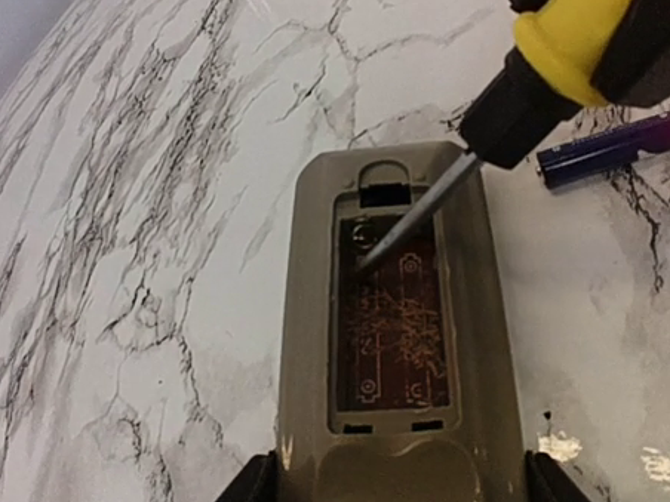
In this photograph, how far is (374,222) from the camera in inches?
4.54

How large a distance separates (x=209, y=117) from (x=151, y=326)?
0.098 m

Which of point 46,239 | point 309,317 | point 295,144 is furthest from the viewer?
point 46,239

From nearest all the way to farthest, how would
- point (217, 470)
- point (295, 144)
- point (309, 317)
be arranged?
point (309, 317), point (217, 470), point (295, 144)

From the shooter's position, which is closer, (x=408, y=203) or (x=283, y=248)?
(x=408, y=203)

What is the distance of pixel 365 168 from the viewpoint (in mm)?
122

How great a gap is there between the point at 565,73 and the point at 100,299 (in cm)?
19.8

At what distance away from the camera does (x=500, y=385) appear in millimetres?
90

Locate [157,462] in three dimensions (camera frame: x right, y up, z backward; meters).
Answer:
(-0.059, -0.069, -0.148)

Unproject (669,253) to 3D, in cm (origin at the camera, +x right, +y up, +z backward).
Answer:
(7.9, -0.2, -10.0)

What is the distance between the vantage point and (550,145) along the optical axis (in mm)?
130

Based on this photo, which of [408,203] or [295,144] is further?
[295,144]

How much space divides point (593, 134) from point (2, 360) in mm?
286

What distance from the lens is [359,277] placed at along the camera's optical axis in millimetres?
108

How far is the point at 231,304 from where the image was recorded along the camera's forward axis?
0.161 meters

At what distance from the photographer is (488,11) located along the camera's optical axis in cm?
16.6

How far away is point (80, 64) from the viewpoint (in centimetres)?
37.1

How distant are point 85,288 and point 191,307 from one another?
7.6 cm

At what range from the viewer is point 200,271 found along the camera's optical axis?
0.574 feet

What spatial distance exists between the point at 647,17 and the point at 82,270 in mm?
235

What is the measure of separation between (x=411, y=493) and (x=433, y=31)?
0.524ft

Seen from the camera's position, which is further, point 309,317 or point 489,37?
point 489,37

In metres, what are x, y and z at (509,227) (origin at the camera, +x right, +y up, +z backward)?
(0.045, 0.006, -0.126)
